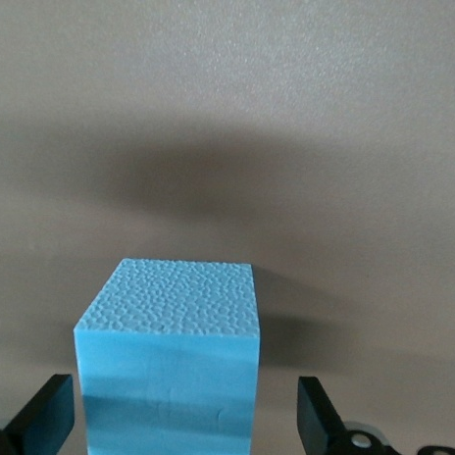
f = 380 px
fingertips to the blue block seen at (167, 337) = 5.5 centimetres
